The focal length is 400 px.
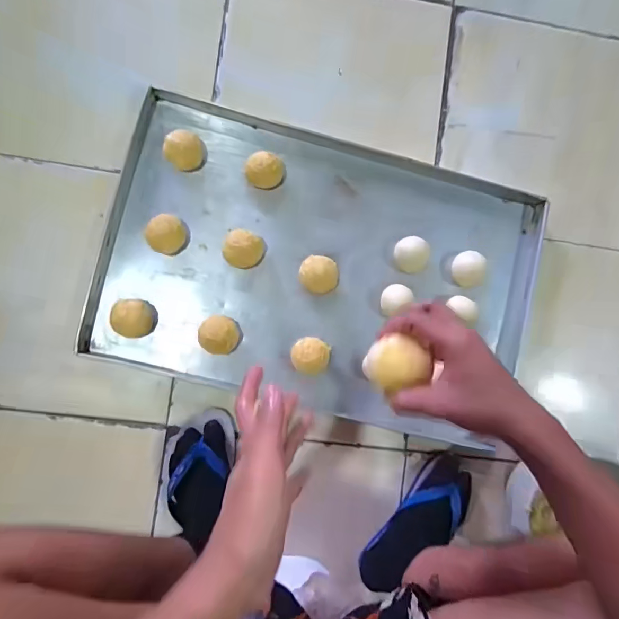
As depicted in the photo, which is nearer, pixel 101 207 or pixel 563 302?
pixel 101 207

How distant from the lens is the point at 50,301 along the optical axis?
641 millimetres

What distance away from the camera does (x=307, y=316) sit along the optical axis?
0.676 meters

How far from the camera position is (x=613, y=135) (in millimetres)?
769

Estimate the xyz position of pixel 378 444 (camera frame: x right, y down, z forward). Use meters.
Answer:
(0.119, 0.231, 0.680)

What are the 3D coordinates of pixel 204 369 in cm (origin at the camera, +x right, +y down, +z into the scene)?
(-17.6, 10.1, 66.4)

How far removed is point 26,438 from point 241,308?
40.2cm

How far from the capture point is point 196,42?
2.427ft

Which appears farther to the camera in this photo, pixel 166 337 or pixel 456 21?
pixel 456 21

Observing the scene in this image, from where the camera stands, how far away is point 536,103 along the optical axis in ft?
2.407

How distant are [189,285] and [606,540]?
595mm

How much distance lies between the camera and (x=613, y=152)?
0.749 metres

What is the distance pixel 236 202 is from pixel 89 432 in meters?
0.457

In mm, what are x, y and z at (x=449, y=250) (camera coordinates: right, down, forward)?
(245, -104, 695)

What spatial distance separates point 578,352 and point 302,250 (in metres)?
0.562

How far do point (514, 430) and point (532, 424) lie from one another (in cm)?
1.7

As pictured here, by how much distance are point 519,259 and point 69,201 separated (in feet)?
2.537

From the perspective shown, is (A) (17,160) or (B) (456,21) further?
(B) (456,21)

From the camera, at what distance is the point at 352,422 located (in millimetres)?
681

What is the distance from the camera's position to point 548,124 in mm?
753

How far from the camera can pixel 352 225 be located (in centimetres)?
66.8
